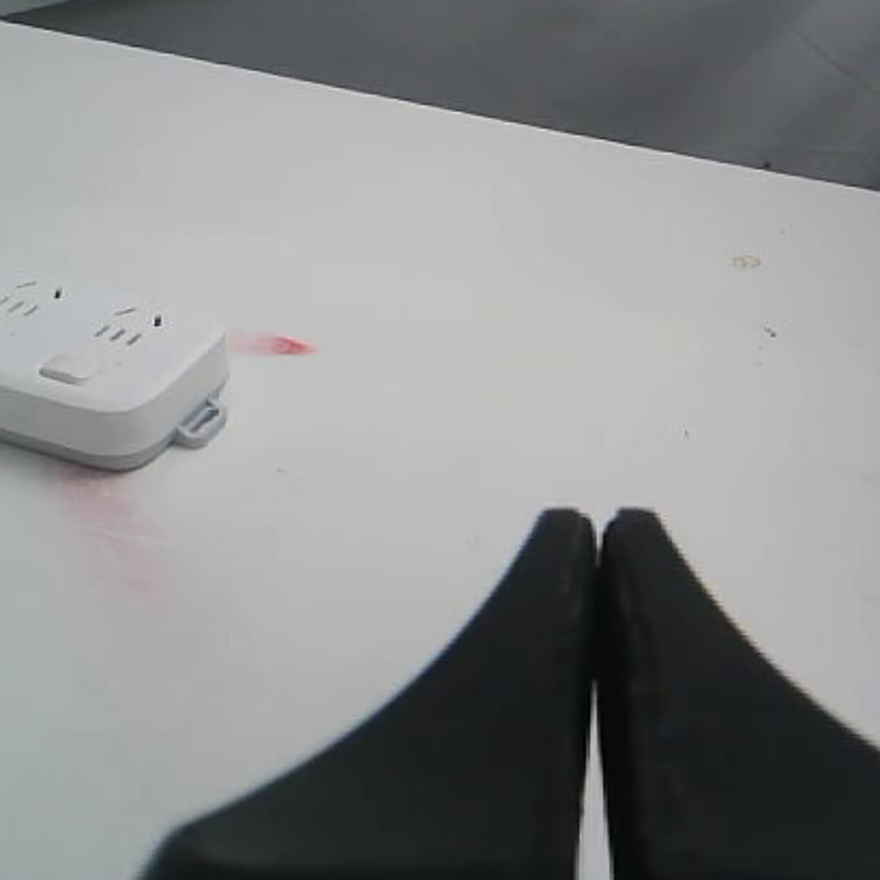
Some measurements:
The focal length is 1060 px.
In this image, the white power strip sits on the gripper's left.
The depth of the white power strip is 36.8 centimeters.
